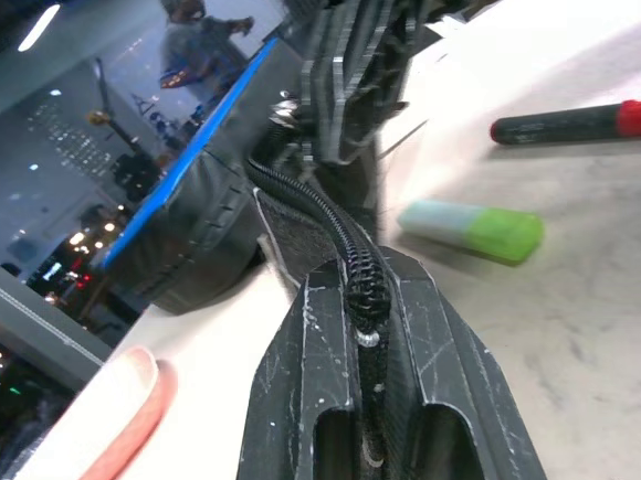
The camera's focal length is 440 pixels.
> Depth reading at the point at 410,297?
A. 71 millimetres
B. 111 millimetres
A
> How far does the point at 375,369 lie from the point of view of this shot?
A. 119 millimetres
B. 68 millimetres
B
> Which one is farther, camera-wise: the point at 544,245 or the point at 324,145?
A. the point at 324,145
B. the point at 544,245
B
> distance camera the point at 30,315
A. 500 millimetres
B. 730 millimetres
B
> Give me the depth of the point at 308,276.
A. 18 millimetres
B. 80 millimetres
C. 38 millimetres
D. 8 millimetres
B
